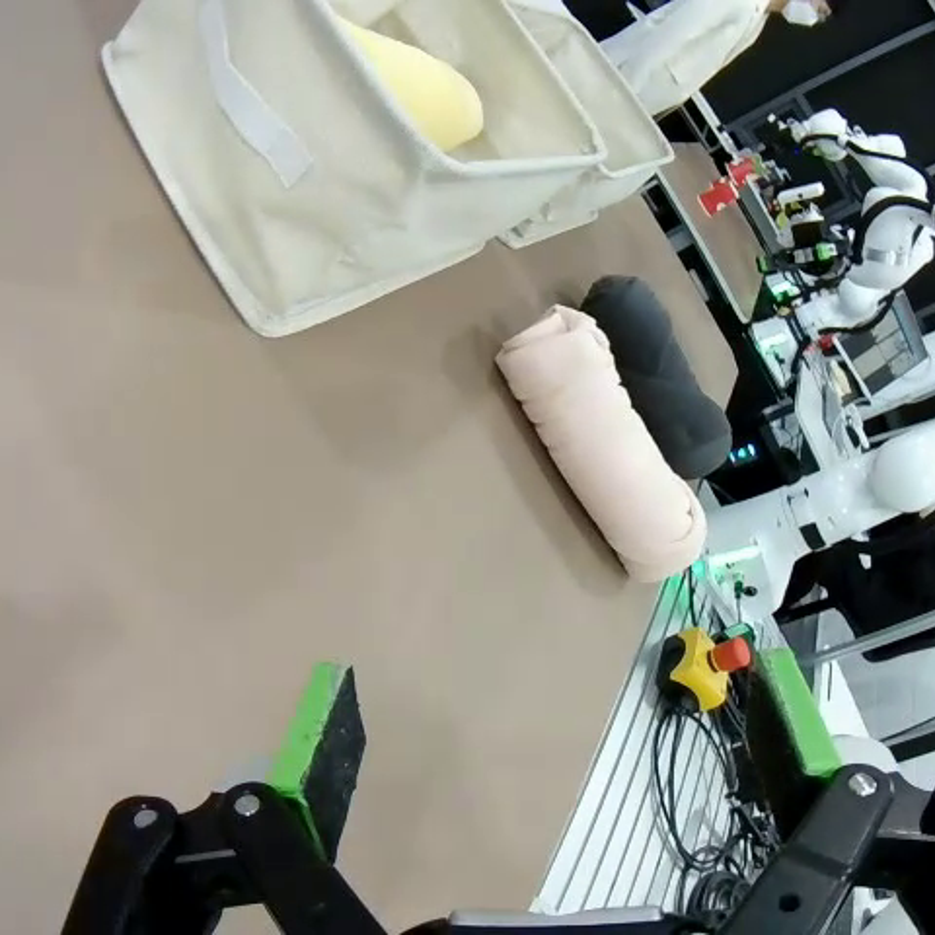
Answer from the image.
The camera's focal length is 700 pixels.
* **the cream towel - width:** 7.2 cm
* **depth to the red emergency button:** 81.2 cm
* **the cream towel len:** 21.4 cm
